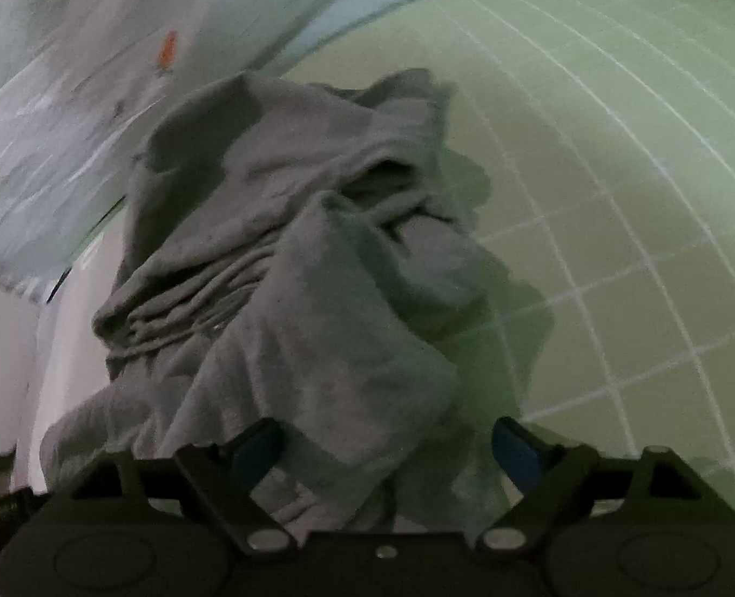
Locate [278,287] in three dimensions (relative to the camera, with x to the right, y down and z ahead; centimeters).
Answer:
(-3.1, -0.4, 13.7)

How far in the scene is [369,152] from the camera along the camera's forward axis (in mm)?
206

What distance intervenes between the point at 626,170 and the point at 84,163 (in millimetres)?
721

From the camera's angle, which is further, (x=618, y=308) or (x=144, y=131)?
(x=144, y=131)

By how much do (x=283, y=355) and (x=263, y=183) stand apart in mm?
172

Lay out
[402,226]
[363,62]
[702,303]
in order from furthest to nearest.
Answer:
[363,62], [402,226], [702,303]

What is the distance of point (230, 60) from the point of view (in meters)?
0.464

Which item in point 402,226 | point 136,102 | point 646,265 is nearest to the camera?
point 646,265

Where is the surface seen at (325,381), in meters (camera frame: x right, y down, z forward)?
(-0.014, 0.026, 0.127)

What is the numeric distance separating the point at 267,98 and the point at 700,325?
0.938 feet

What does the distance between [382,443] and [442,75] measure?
290 mm

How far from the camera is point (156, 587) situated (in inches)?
1.52

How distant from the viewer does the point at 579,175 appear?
177 millimetres

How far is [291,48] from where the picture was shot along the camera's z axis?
1.588 ft

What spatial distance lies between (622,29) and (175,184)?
0.378 metres

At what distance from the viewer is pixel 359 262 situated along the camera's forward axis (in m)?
0.137

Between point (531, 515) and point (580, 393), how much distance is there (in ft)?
0.298

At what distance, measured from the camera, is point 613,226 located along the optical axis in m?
0.155

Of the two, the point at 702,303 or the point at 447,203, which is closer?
the point at 702,303

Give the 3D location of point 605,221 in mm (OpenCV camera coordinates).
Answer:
(108, -37, 159)

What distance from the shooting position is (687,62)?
169mm

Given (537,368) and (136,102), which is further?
(136,102)

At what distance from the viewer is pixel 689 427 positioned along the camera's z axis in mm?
102
